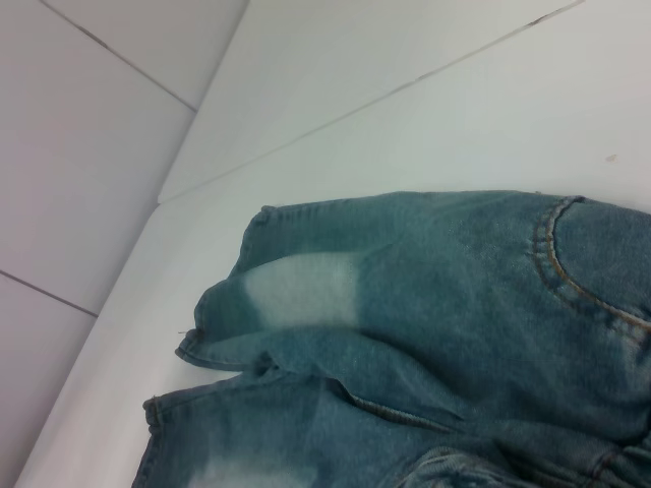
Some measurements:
Operator: Let me know the depth of the tiled white wall at pixel (x=82, y=153).
Robot: Roughly 91.5 cm.
Operator: Please report how much more distance separates the camera from point (x=85, y=414) than from point (x=525, y=257).
Robot: Roughly 44.8 cm.
Operator: Which of the shorts at pixel (x=458, y=305) and point (x=197, y=85) is at the greater distance from the camera?
Robot: Point (x=197, y=85).
Operator: distance camera point (x=514, y=201)
Robot: Roughly 31.1 cm.
